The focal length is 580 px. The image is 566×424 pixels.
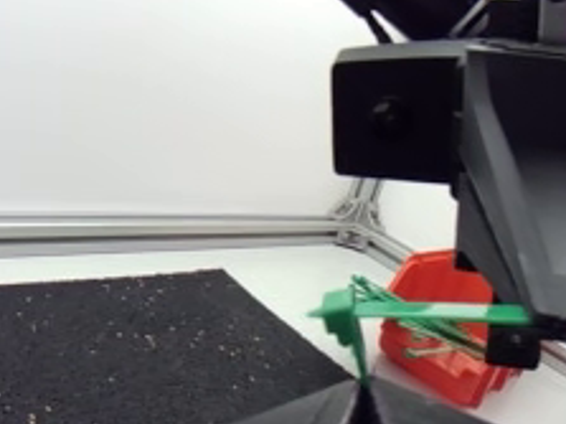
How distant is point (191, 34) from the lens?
0.694 m

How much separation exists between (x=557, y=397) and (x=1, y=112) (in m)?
0.757

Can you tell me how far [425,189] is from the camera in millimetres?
958

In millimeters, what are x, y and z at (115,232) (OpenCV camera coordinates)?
(-209, 24, 695)

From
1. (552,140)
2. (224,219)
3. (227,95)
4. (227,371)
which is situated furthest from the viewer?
(224,219)

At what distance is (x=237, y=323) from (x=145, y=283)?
114 millimetres

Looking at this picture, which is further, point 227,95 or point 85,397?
point 227,95

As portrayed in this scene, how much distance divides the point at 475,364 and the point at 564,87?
0.470m

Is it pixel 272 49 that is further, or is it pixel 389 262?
pixel 389 262

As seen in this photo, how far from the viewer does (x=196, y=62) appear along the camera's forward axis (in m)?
0.720

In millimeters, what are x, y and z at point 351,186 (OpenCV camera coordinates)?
(121, -46, 1021)

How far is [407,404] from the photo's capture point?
3.36 inches

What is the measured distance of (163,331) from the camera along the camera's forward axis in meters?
0.541

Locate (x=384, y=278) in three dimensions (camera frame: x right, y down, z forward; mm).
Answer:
(163, 107, 915)

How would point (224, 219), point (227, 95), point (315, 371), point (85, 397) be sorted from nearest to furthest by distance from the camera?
point (85, 397)
point (315, 371)
point (227, 95)
point (224, 219)

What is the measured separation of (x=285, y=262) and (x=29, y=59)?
18.12 inches

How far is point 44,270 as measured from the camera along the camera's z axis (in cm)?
59.8

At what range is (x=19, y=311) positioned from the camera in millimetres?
490

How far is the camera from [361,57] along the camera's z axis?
190 mm

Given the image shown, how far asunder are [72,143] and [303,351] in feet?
1.179

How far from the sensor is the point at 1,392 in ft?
1.257

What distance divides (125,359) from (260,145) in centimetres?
44.5
